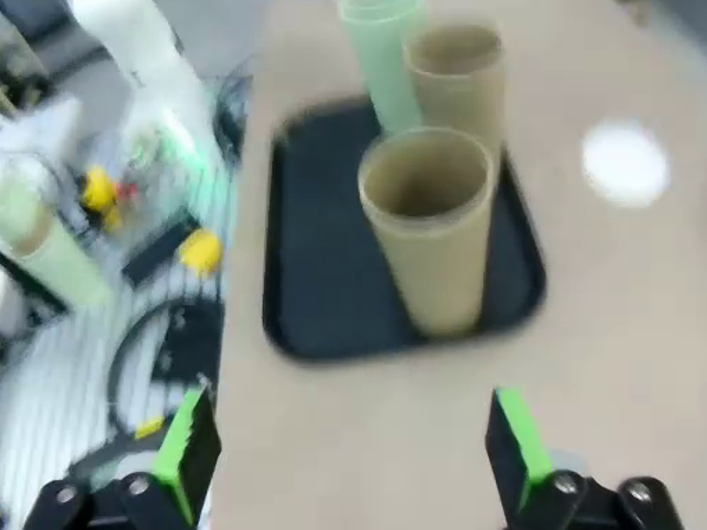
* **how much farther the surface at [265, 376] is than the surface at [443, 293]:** 3.1 in.
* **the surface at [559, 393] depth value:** 14.8 in.
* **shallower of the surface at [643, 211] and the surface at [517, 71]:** The surface at [643, 211].
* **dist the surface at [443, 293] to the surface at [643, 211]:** 9.8 in.
